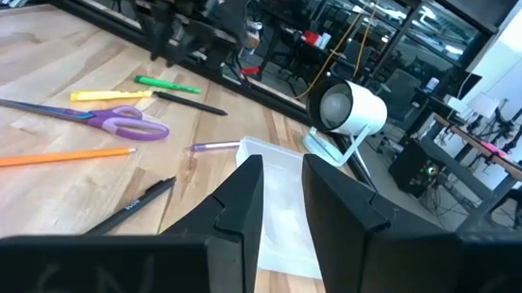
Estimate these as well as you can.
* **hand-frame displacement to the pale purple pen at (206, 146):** Left: 9.1 centimetres / down: 14.6 centimetres / forward: 32.4 centimetres
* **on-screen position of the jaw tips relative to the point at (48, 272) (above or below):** Above
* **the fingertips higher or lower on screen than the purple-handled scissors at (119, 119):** Lower
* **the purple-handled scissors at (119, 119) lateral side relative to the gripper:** Left
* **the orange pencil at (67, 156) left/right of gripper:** Left
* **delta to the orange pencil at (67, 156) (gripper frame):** Left: 20.6 centimetres / down: 9.0 centimetres / forward: 18.3 centimetres
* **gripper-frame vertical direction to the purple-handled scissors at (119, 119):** Down
